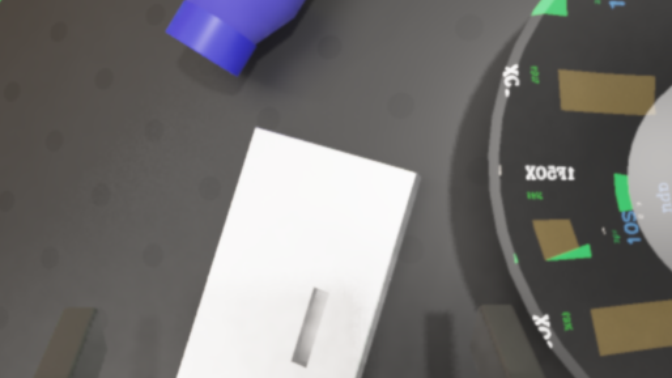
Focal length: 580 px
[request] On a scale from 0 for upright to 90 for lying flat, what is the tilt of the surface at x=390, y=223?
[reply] 90°
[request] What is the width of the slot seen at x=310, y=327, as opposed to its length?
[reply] 6 mm
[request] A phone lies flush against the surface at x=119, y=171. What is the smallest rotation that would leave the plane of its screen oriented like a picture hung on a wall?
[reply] 90°
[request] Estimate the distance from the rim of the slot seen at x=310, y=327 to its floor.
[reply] 6 mm
